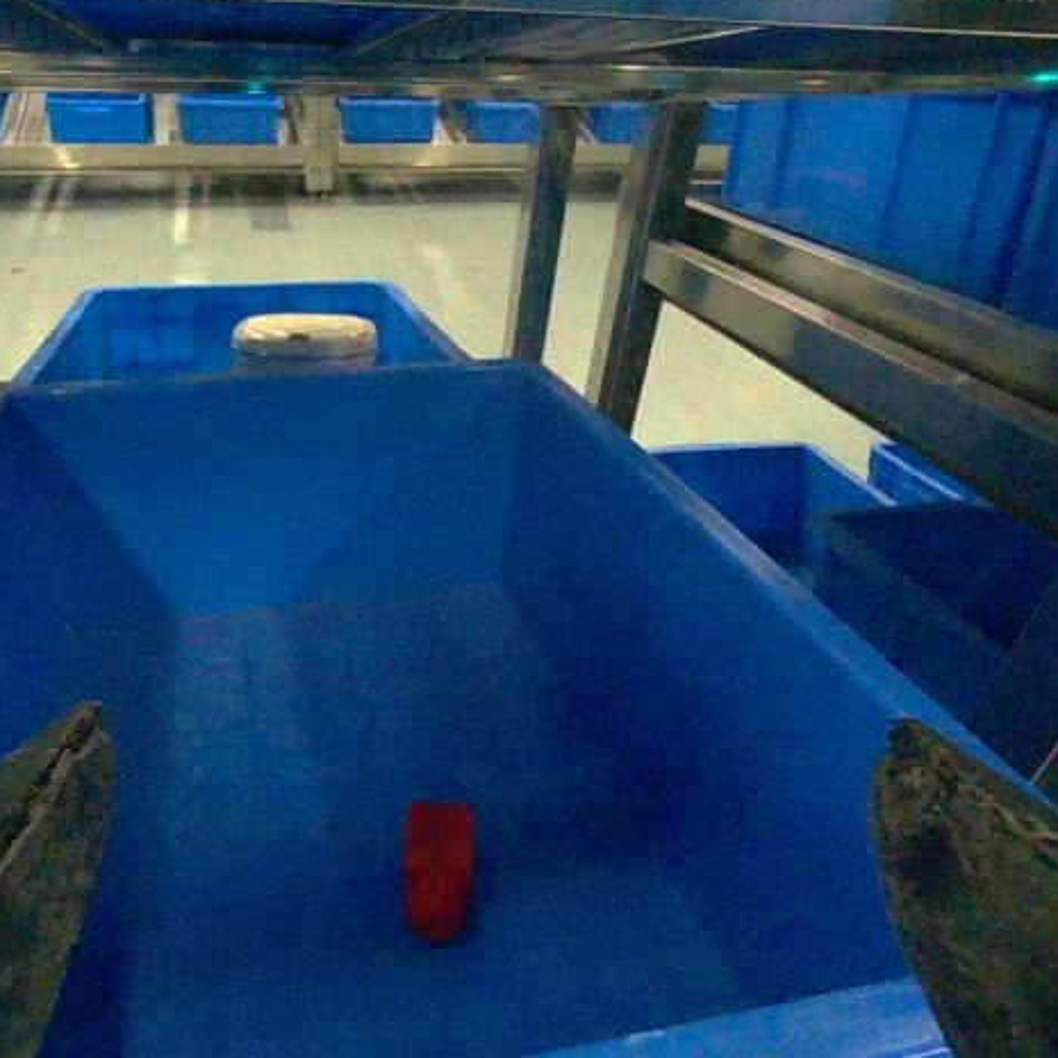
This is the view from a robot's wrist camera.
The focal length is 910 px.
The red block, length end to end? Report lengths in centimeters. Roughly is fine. 6 centimetres
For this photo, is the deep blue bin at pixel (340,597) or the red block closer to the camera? the red block
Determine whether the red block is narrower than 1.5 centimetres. no
